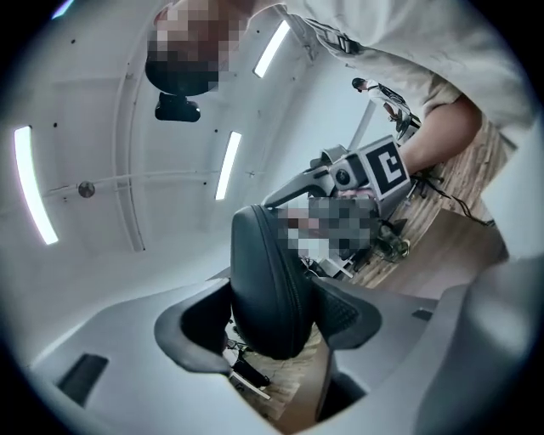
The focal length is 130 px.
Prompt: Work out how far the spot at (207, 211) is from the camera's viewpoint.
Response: About 287.6 centimeters

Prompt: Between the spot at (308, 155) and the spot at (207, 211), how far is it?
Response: About 264.2 centimeters

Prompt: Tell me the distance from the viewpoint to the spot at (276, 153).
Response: About 297.0 centimeters

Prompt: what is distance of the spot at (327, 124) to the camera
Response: About 218.0 centimeters

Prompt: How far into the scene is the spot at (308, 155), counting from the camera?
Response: About 259.6 centimeters

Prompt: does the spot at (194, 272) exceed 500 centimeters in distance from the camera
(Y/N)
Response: N

